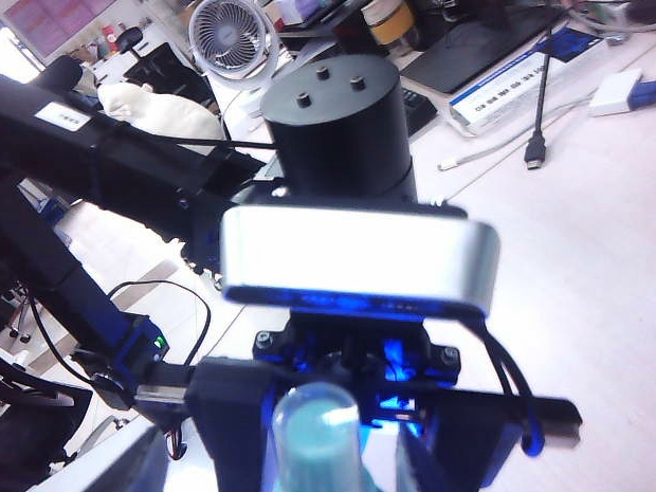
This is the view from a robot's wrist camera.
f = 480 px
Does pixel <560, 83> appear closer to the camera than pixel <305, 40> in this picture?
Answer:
yes
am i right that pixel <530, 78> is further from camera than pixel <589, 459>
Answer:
yes
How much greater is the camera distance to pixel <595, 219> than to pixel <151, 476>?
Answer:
~13.3 inches
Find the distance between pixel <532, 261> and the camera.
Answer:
~17.3 inches
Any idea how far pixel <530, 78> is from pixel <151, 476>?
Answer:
~25.9 inches
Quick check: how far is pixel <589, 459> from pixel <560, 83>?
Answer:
~18.8 inches
